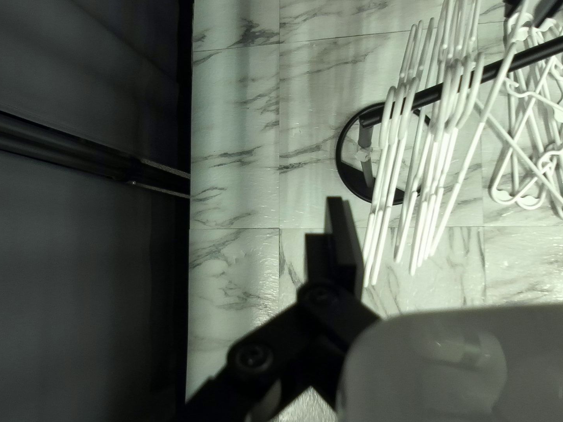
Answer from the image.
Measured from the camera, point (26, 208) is 55.7 cm away.
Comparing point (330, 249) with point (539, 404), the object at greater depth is point (330, 249).
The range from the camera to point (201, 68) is 75.4 cm.
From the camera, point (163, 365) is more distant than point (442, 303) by 20.1 cm.
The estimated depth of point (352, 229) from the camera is 12.8 cm.
